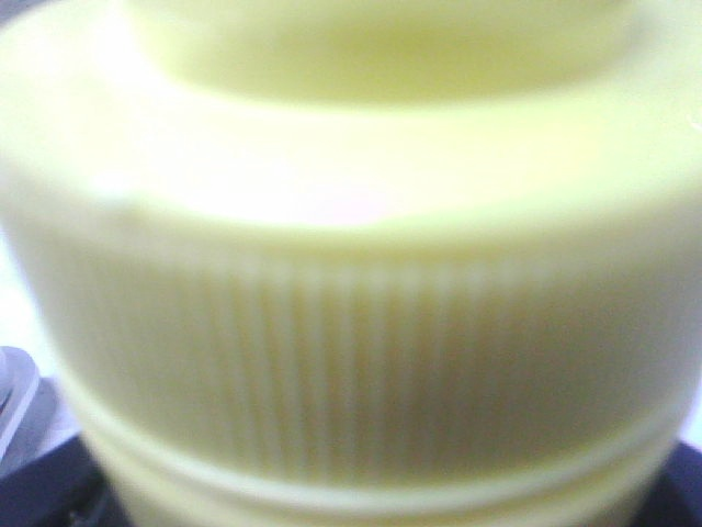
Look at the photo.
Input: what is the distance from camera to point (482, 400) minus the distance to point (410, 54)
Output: Approx. -7.7 cm.
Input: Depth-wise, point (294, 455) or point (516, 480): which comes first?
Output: Point (516, 480).
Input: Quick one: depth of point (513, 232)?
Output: Approx. 19.0 cm.
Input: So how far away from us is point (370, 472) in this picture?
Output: Approx. 16.3 cm.
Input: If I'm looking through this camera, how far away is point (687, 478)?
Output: Approx. 6.9 cm.
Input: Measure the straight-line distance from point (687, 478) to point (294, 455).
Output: Approx. 12.1 cm.
